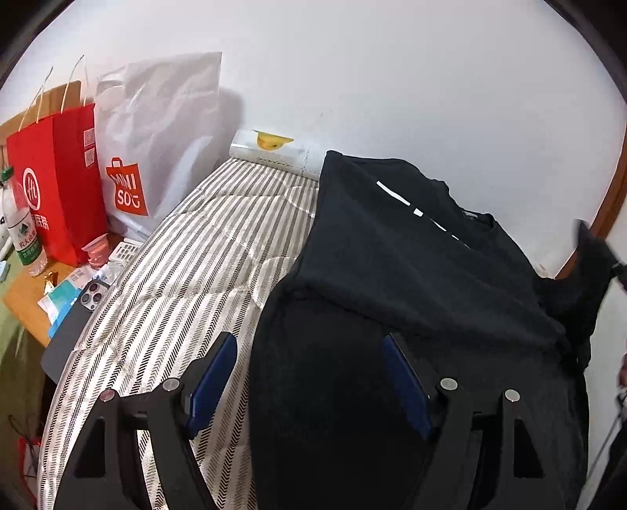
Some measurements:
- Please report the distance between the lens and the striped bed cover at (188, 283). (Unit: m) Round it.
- 0.16 metres
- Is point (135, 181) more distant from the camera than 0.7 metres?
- No
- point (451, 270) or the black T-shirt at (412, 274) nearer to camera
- The black T-shirt at (412, 274)
